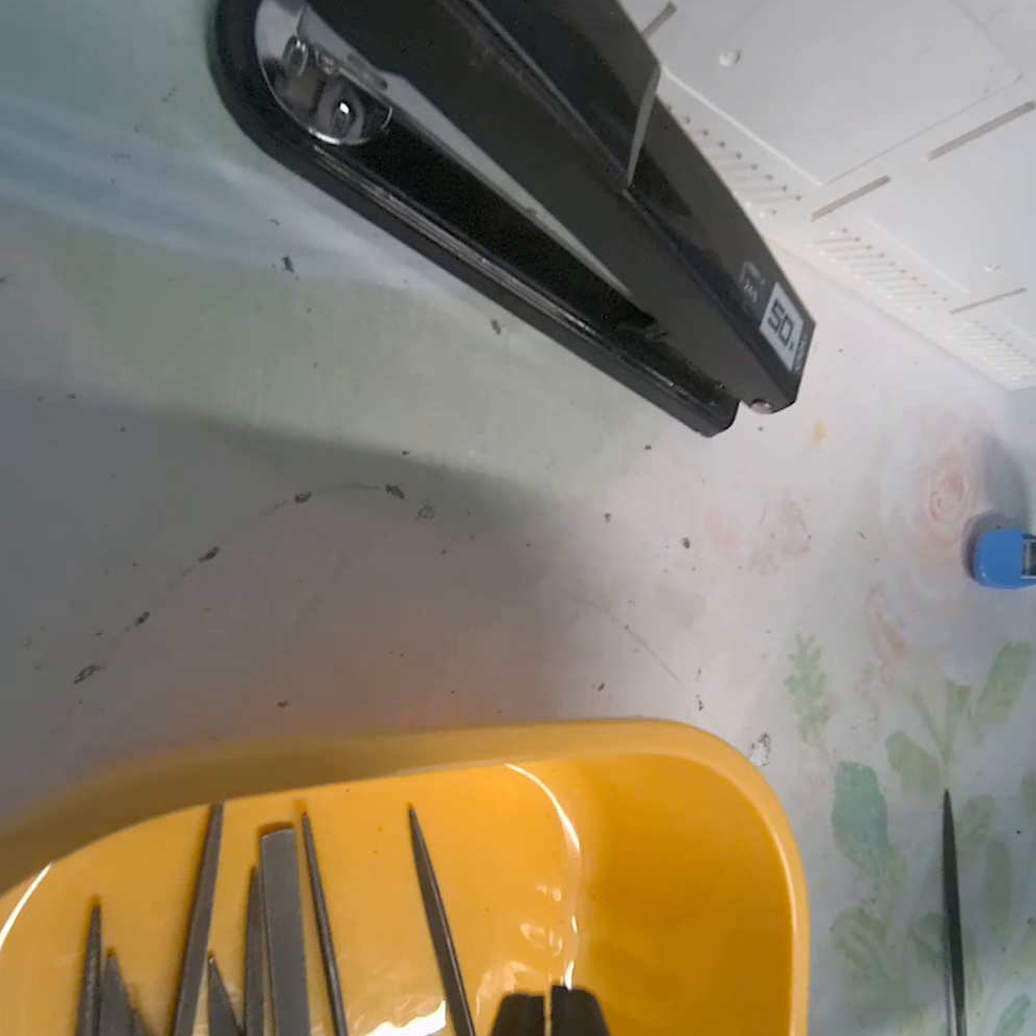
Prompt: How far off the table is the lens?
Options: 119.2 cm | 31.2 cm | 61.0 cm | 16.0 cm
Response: 16.0 cm

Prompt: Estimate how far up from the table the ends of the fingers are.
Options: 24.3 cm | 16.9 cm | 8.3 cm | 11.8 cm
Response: 8.3 cm

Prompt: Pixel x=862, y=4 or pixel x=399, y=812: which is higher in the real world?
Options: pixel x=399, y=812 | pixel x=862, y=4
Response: pixel x=862, y=4

